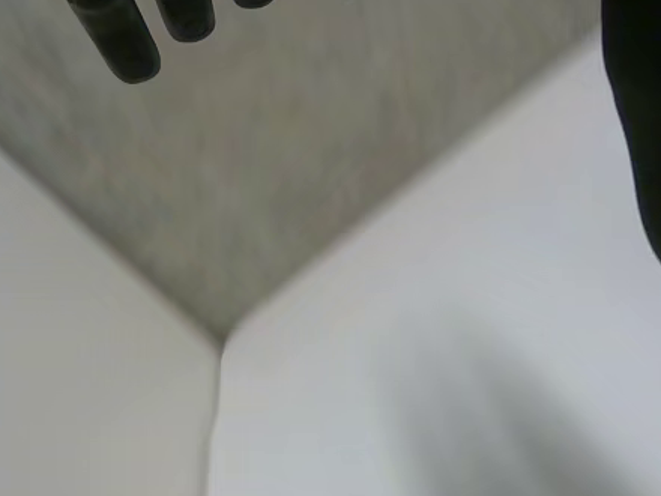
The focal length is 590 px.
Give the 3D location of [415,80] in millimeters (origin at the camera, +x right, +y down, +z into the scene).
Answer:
(100, -198, 682)

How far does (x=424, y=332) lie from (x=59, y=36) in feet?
1.585

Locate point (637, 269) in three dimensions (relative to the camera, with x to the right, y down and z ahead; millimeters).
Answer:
(200, 14, 373)

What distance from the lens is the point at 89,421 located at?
49.9 centimetres

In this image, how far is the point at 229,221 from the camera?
72.3 cm

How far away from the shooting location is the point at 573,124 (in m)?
0.566

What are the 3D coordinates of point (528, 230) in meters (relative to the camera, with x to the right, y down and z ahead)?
(0.166, -0.015, 0.487)

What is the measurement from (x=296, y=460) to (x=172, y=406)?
173mm

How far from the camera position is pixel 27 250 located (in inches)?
23.53

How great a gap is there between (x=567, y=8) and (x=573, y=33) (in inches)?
1.25

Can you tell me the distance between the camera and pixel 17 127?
2.136 ft

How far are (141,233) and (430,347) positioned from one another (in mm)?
406

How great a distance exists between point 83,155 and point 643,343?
0.591 meters

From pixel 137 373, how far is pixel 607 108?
52.1 cm

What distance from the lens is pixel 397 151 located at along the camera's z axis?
2.341 ft

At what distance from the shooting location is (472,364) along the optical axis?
41.6cm

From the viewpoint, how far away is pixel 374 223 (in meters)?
0.717

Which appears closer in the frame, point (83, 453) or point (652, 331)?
point (652, 331)

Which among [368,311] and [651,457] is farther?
[368,311]

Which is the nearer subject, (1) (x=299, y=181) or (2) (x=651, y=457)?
(2) (x=651, y=457)

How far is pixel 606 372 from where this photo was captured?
0.335m

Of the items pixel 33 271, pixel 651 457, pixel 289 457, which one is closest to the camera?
pixel 651 457

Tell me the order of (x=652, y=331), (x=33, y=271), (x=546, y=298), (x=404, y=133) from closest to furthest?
(x=652, y=331), (x=546, y=298), (x=33, y=271), (x=404, y=133)
